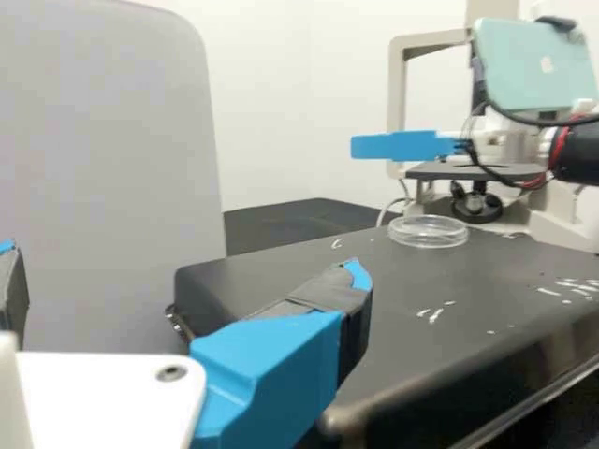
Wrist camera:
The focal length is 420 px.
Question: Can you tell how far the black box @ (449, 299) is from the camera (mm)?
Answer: Maybe 313 millimeters.

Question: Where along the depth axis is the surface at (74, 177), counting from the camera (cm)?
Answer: About 36.9 centimeters from the camera.

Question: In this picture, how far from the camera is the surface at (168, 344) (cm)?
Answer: It's about 44.7 centimeters away.

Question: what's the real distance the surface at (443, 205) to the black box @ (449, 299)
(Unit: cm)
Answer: Looks like 41.1 centimeters.

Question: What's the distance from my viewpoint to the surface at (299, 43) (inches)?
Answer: Close to 50.2 inches.

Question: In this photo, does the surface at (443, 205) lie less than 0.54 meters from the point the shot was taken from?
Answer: No

